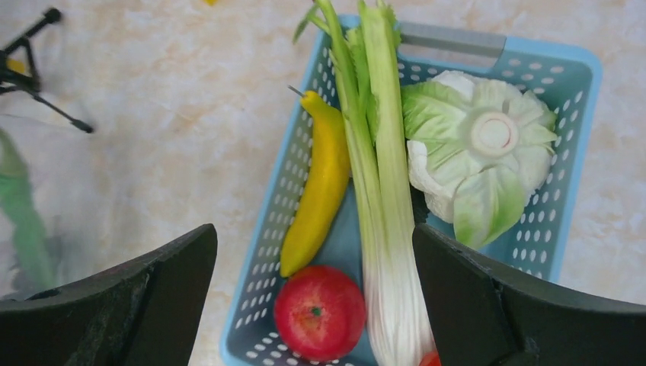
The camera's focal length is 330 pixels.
Q: Please estimate how far the basket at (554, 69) lies ahead of the gripper tips along its pointing axis. Spell it out.
A: fourteen centimetres
Q: For the basket, what's the left/right correction for the gripper? Spell it out.
A: right: eighteen centimetres
